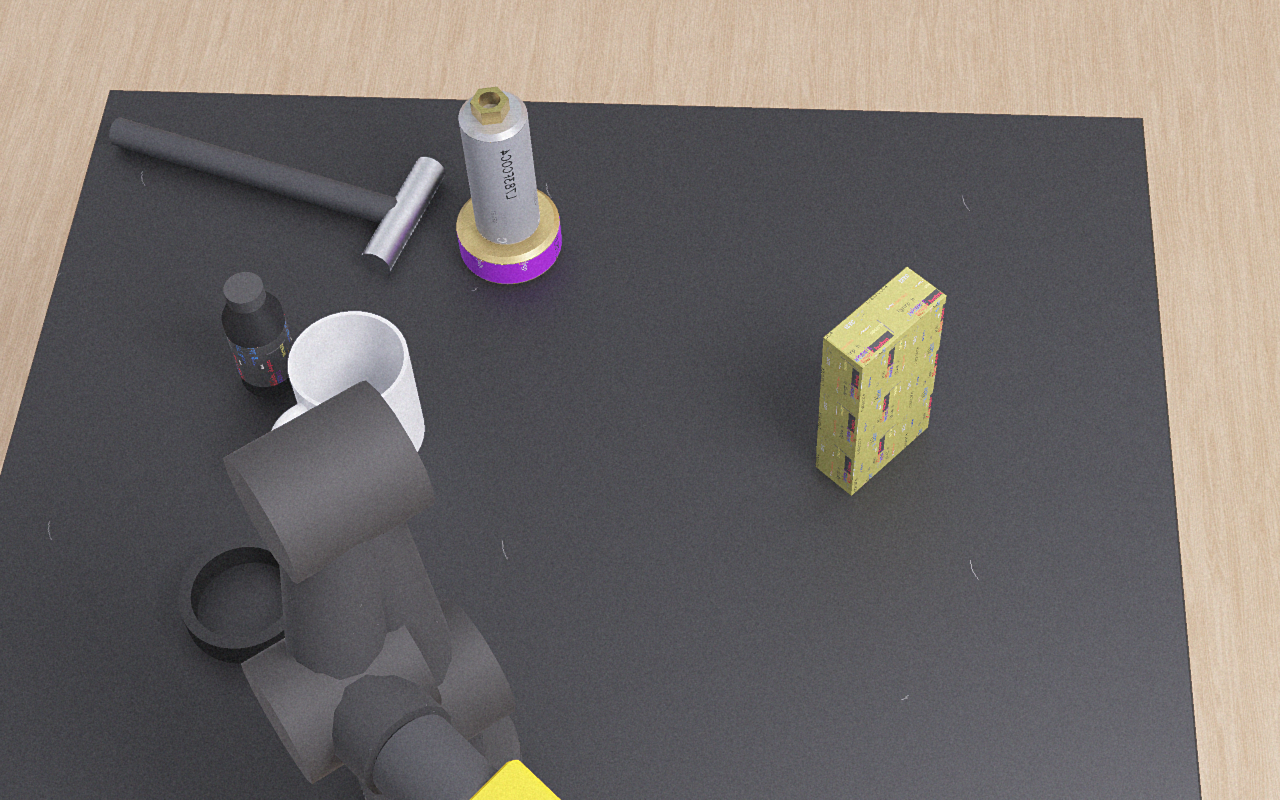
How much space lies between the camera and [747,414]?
162.8cm

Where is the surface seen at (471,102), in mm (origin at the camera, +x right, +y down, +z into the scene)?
(-128, -226, 1577)

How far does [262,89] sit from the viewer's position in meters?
2.984

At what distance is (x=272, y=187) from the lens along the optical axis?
175.6 cm

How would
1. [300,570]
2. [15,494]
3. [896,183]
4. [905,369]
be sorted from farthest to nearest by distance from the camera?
[896,183] → [15,494] → [905,369] → [300,570]

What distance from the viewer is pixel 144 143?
1.782 m

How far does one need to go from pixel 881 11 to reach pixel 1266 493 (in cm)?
93.2

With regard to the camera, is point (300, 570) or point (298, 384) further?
point (298, 384)

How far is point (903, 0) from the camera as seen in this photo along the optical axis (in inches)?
119.49

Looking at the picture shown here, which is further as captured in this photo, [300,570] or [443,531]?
[443,531]

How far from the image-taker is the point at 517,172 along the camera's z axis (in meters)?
1.615

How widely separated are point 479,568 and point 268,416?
22.4cm

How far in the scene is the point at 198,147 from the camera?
5.811 ft

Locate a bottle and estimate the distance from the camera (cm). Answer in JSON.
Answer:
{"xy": [257, 335], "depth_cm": 158.7}

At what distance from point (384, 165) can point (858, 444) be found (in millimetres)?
517

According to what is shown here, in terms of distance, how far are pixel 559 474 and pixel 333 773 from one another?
0.291 meters

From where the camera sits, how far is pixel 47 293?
279.1 centimetres

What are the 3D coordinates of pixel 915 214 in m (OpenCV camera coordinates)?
(0.230, -0.155, 1.733)

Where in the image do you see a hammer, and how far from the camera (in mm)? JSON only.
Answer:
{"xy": [300, 185], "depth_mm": 1746}
